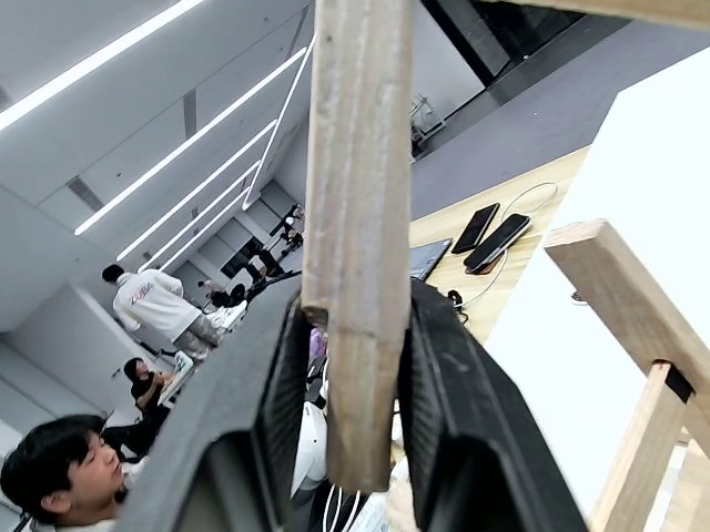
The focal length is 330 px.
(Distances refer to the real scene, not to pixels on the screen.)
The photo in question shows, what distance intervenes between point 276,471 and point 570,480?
0.384 m

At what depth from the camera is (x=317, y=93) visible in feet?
0.237

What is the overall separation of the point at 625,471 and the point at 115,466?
1129mm

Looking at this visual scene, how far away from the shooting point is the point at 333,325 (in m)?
0.069

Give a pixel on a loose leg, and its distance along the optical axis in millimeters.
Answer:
[361,166], 70 millimeters

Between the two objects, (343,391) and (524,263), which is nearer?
(343,391)

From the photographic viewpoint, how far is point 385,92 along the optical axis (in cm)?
7.1

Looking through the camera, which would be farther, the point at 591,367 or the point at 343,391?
the point at 591,367

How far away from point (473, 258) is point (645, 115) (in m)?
0.440

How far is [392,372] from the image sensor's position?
69mm

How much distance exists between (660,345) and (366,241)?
0.236 m

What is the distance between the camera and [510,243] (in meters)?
0.720

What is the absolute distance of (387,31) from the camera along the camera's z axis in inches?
2.80

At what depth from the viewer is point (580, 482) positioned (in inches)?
12.54

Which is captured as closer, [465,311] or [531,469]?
[531,469]

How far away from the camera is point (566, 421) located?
368 mm

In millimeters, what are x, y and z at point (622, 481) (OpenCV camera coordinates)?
(150, 115, 186)

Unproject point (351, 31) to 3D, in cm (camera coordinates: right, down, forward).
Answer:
(0.0, -5.2, 7.2)
